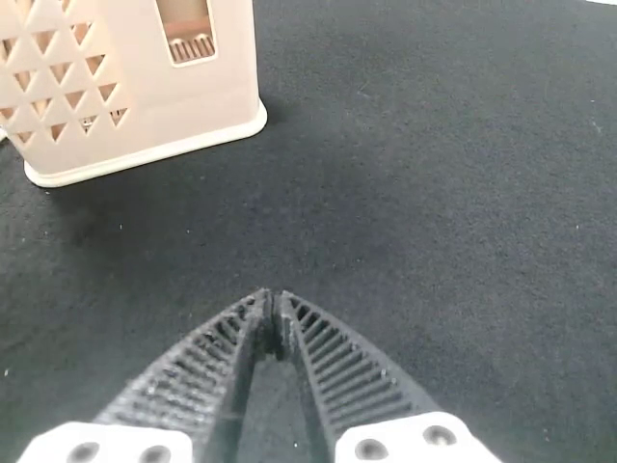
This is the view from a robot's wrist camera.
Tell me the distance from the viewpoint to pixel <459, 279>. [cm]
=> 23.0 cm.
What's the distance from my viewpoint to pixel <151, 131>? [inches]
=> 11.0 in.
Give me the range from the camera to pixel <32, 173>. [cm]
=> 27.2 cm.
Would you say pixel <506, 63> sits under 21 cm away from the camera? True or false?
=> False.
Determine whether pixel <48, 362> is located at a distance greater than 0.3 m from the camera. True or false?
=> False.
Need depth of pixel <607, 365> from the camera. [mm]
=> 203 mm.
